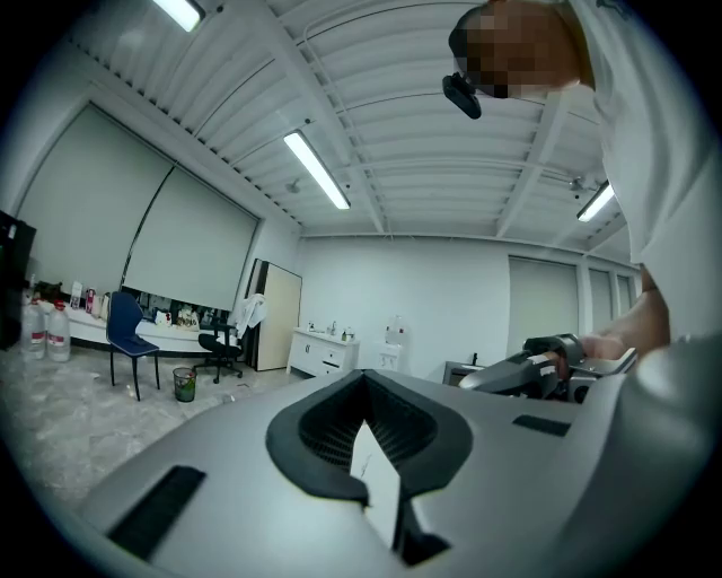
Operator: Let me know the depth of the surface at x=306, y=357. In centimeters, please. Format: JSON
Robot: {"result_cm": 262}
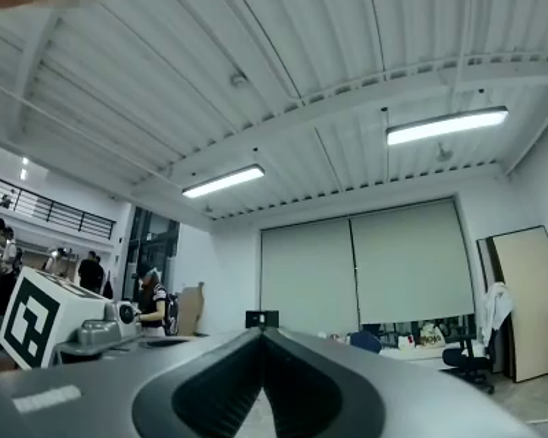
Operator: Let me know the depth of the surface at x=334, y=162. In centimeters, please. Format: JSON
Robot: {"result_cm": 275}
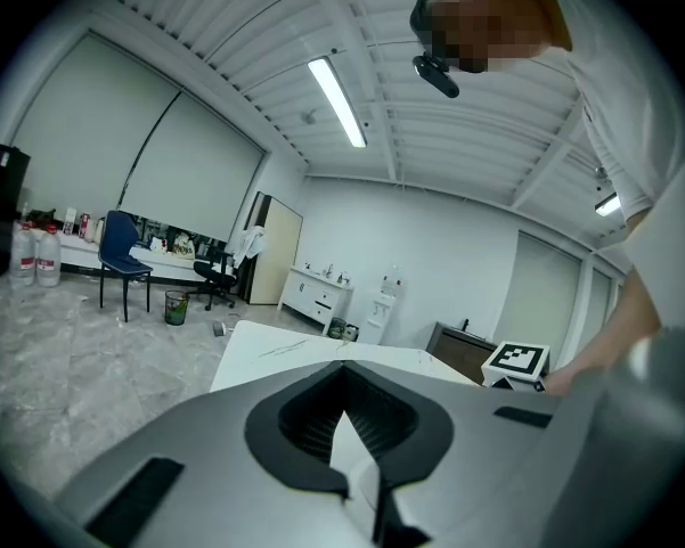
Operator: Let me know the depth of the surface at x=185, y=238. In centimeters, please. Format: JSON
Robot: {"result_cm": 209}
